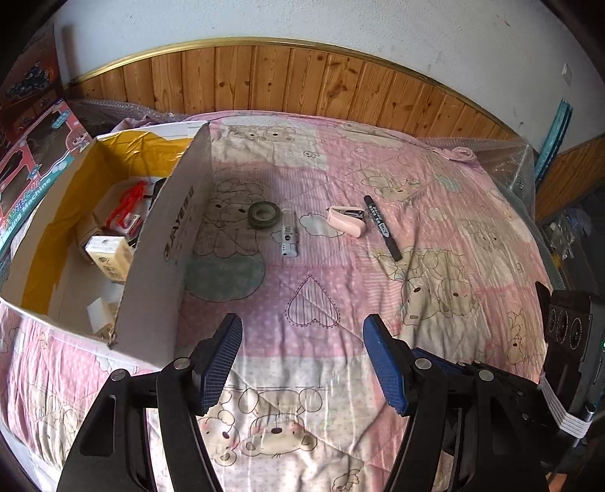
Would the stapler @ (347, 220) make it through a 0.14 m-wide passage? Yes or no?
yes
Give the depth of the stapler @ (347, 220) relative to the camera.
Somewhere near 33.2 cm.
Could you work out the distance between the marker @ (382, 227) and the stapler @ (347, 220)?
Straight line: 6.5 cm.
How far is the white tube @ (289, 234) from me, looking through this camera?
Somewhere near 32.1 cm.
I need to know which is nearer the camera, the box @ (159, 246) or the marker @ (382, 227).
The nearer one is the box.
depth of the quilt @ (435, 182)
49.5 cm, roughly.
